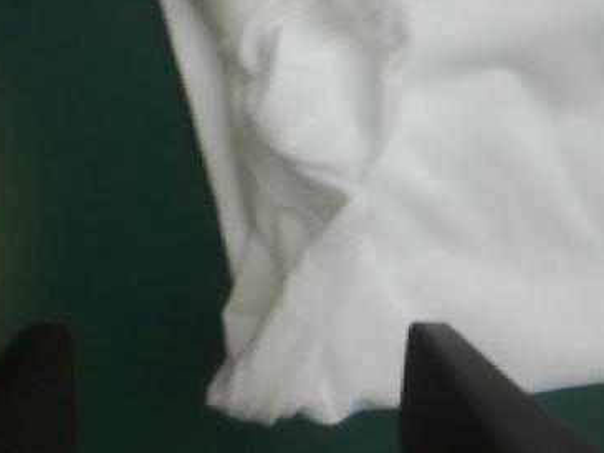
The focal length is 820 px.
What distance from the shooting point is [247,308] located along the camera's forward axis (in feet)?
0.764

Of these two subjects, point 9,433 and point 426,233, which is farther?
point 426,233

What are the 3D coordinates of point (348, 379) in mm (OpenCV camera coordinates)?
(13, 43, 237)

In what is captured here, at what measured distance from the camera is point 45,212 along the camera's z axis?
23.6cm

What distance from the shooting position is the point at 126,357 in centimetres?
24.5

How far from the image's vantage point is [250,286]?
0.763 feet

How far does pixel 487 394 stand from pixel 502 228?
6.01 inches

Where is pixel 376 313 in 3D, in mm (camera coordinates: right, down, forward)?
(21, 25, 239)

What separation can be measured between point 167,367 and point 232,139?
0.072 meters

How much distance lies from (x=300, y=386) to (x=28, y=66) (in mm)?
118

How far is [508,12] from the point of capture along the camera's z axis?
23.5cm

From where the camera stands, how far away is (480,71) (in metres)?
0.237

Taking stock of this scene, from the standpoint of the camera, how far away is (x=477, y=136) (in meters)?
0.240

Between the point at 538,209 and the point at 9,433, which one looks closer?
the point at 9,433

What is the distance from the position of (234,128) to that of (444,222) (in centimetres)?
6.7

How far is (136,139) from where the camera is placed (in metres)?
0.233

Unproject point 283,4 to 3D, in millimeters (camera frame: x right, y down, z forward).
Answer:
(-5, -57, 207)

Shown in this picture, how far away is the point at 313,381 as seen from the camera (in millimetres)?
229

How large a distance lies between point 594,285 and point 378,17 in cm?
10.7

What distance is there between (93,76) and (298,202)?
7.1cm
